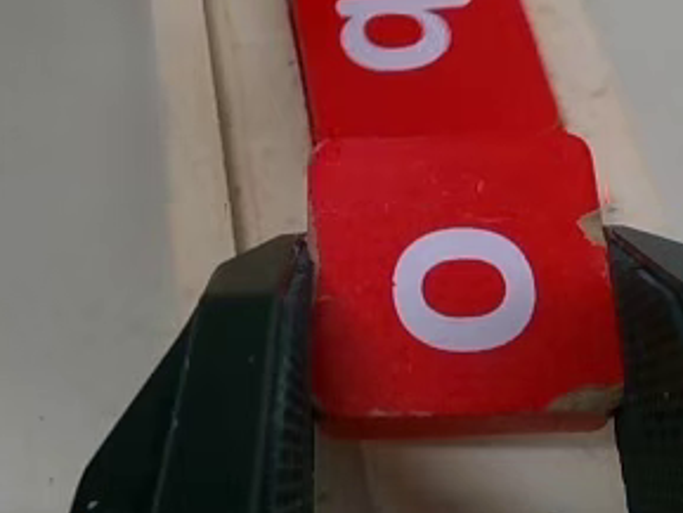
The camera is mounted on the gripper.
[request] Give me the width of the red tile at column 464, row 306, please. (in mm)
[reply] About 28mm.
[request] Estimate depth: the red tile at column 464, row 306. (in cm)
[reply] About 9cm.
